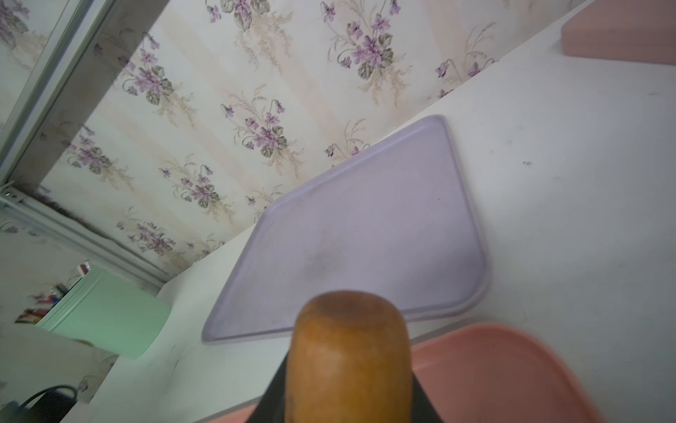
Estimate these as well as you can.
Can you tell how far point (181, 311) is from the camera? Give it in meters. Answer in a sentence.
The z-distance from the camera to point (181, 311) is 0.472 meters.

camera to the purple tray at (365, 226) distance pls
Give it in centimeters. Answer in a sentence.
Along the camera's viewing axis, the purple tray at (365, 226) is 28.7 centimeters out.

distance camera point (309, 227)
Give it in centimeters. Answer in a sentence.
The range from the camera to point (309, 227) is 36.6 centimeters.

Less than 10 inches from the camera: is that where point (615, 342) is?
Yes

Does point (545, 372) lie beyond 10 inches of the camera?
No

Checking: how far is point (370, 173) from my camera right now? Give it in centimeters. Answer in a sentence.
Point (370, 173) appears at a camera distance of 35.9 centimeters.

